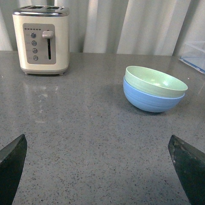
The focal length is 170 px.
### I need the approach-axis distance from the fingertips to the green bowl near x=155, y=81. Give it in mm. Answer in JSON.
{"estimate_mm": 330}

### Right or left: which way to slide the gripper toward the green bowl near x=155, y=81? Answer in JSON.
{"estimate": "right"}

